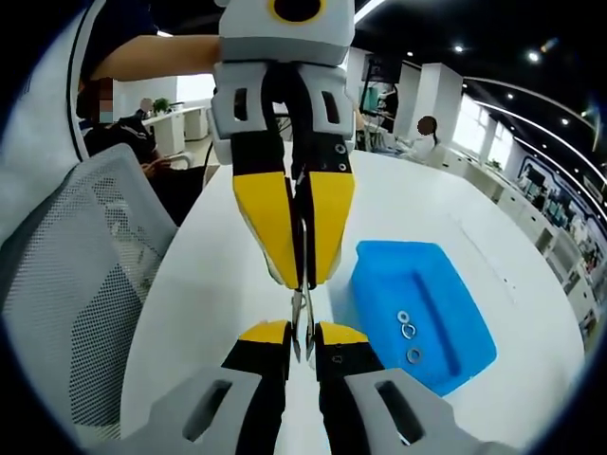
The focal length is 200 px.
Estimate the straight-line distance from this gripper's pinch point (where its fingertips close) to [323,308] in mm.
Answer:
76

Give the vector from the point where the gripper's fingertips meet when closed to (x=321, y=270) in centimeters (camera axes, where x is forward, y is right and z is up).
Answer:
(-4.4, 0.2, 4.6)

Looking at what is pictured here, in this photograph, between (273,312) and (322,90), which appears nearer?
(322,90)

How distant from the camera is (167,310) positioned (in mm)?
161

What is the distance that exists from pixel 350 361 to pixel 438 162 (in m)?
4.255

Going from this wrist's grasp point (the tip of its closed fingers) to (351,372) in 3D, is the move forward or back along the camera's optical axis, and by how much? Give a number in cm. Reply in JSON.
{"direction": "back", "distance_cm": 6.6}

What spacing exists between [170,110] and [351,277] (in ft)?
13.803

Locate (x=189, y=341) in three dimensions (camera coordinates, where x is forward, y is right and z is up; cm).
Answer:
(14.3, -10.8, -10.2)

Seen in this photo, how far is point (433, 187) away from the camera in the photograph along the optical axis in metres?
0.583

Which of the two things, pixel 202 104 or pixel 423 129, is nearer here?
pixel 423 129

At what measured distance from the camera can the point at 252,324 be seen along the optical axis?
17.2 cm

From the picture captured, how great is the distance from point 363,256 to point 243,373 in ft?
0.531

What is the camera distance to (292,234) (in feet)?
0.257

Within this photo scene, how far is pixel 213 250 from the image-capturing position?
239 millimetres

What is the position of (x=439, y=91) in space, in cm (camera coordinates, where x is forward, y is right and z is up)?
(251.5, 260.6, 274.8)

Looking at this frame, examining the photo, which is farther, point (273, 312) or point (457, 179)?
point (457, 179)

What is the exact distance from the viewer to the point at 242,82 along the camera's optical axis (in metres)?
0.084

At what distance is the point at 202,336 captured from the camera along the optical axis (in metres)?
0.150

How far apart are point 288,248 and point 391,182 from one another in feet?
1.739

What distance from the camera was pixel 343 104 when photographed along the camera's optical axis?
3.76 inches

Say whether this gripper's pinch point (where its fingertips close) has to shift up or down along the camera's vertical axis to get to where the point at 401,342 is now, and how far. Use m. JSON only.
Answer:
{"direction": "down", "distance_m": 0.051}

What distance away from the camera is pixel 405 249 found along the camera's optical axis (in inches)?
8.59

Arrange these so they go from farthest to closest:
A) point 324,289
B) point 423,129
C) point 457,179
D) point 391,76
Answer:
1. point 423,129
2. point 391,76
3. point 457,179
4. point 324,289

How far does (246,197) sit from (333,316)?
0.531ft

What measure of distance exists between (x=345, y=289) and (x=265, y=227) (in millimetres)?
171

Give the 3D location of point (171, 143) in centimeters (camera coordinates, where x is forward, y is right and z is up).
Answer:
(244.2, -215.1, 141.5)

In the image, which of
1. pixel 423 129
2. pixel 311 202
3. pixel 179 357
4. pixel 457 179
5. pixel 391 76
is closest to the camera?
pixel 311 202
